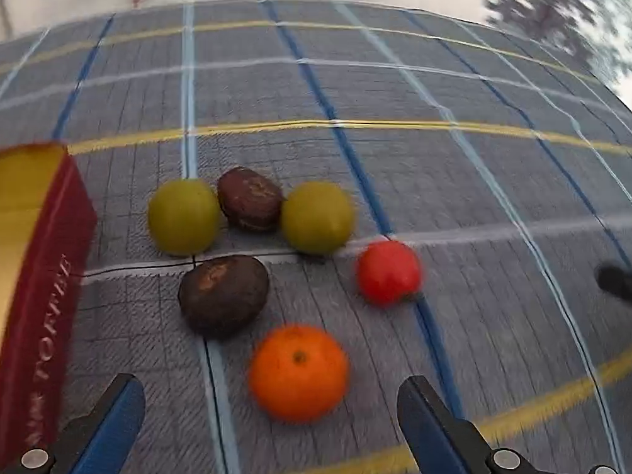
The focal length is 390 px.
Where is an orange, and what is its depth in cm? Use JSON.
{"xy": [298, 375], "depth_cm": 13.5}
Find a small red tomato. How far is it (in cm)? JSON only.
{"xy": [388, 272], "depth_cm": 16.4}
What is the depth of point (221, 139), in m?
0.247
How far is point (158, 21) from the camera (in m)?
0.386
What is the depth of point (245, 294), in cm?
15.4
